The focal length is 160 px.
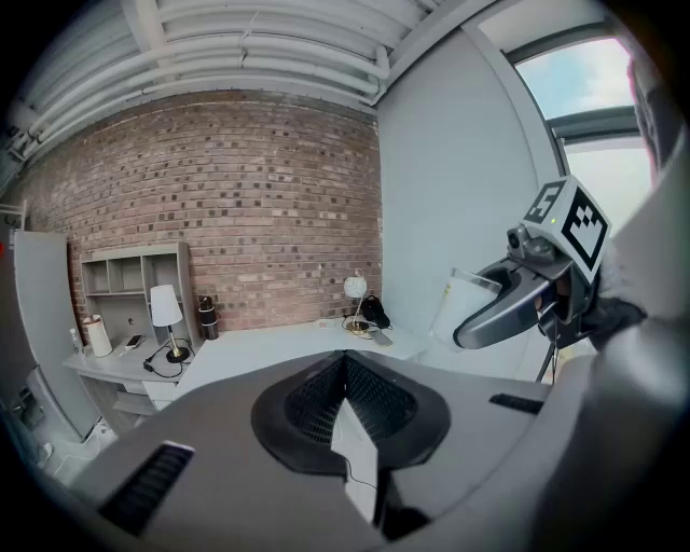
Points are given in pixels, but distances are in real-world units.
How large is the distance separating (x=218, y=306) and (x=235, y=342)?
0.868 ft

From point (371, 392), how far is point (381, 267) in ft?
4.268

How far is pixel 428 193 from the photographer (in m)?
0.865

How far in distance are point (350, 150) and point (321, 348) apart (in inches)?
55.88

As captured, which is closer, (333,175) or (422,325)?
(422,325)

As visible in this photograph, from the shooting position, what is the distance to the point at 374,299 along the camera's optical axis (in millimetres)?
1227

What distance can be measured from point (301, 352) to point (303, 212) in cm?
84.9

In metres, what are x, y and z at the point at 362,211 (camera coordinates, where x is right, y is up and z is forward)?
(0.141, 0.486, 1.209)

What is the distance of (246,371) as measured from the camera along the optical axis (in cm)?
57.0

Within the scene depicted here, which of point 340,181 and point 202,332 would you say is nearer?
point 202,332

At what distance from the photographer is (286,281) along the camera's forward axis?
1.032m

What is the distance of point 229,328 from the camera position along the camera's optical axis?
2.951 ft

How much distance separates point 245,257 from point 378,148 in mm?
1394

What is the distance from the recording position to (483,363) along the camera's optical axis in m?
0.565

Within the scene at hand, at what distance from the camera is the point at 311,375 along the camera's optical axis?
70 millimetres

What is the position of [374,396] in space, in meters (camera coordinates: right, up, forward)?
(0.015, -0.062, 0.071)

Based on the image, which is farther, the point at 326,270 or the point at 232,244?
the point at 326,270

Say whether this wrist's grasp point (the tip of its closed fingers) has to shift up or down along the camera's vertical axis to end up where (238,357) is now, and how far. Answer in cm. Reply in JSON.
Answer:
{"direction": "down", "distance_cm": 35.2}

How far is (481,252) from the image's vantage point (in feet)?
2.045

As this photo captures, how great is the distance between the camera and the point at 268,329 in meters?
0.989

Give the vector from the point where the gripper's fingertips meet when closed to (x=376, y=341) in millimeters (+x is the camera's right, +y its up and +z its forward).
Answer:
(173, -323, 754)

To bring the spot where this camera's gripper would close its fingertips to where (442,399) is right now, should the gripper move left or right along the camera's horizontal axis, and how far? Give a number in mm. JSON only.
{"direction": "right", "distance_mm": 28}

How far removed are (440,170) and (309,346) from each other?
4.043 feet

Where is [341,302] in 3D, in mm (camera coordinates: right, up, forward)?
(-25, -214, 1217)

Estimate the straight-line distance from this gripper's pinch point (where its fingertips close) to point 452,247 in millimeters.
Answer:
885
